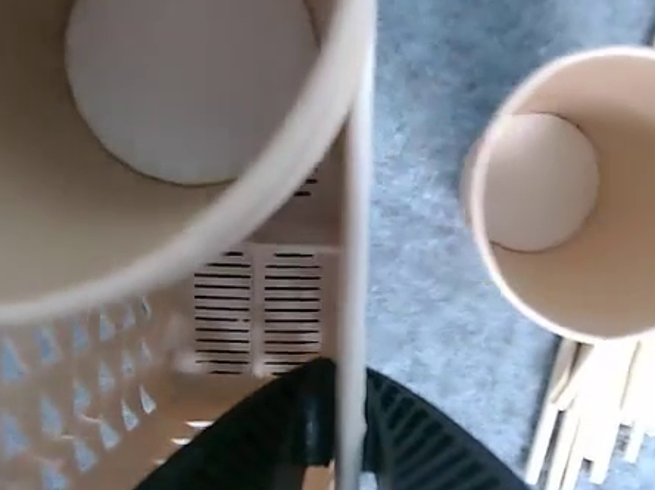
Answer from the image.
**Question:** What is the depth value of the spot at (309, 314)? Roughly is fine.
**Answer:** 24 centimetres

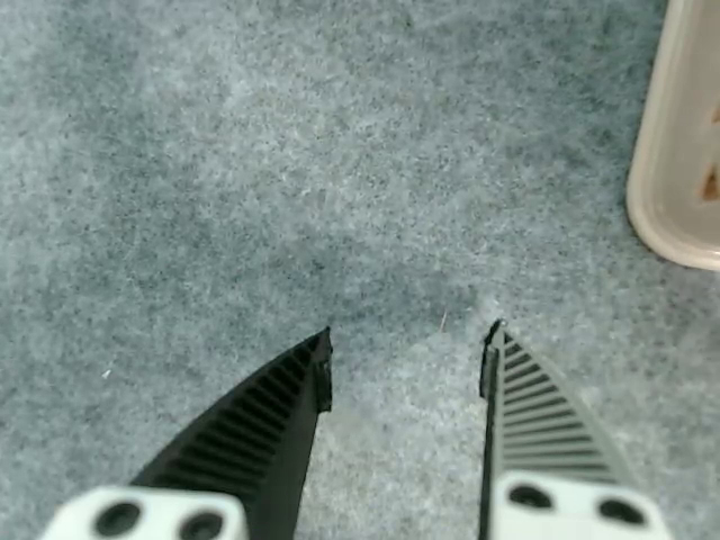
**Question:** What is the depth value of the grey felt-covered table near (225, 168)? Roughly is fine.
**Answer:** 14 centimetres

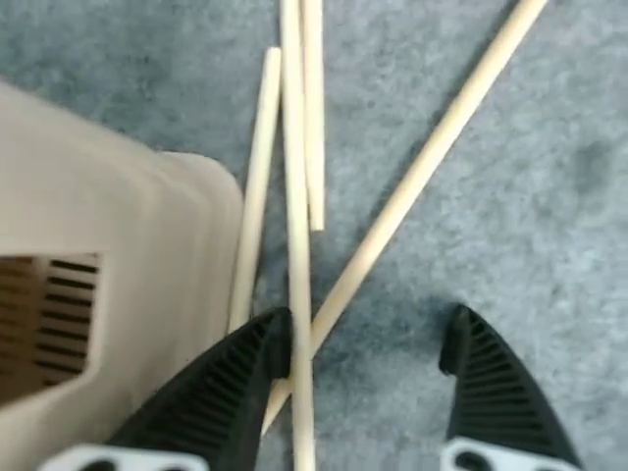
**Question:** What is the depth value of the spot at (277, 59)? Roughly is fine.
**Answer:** 11 centimetres

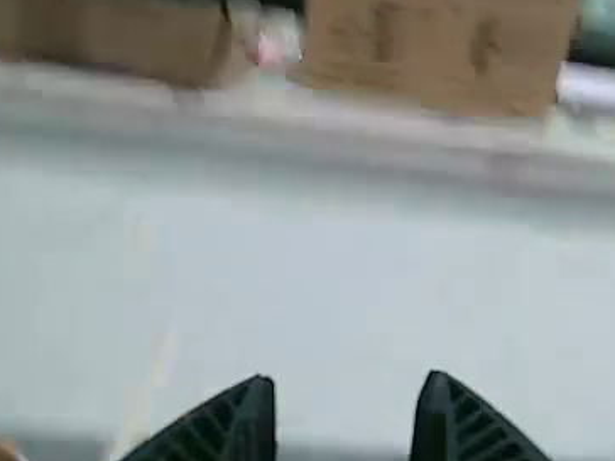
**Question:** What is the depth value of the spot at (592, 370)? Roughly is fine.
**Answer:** 57 centimetres

